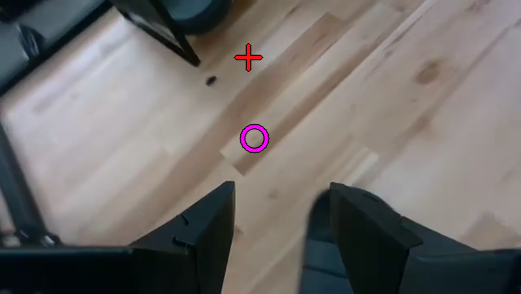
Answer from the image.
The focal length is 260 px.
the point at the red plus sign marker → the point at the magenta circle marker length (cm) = 12
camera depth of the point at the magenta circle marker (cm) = 32
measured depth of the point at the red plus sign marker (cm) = 37
